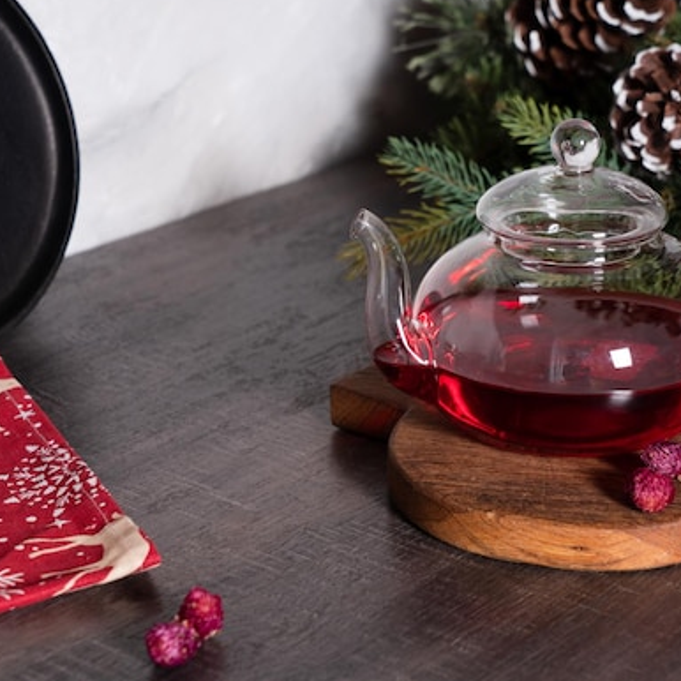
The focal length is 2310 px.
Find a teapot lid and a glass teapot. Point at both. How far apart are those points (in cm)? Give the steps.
Teapot lid: at (572, 202), depth ≈ 96.2 cm
Glass teapot: at (570, 311), depth ≈ 95.5 cm
Difference across the image ≈ 4.6 cm
Depth difference = 96.2 − 95.5 = 0.7 cm
Straight-line distance = √(difference across the image² + depth difference²) = √(4.6² + 0.7²) = 4.7 cm
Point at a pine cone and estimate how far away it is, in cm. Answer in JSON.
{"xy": [676, 110], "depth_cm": 117.1}
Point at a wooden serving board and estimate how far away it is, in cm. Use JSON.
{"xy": [563, 486], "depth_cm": 95.7}
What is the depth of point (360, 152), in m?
1.488
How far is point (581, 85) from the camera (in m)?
1.343
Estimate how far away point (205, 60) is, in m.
1.343
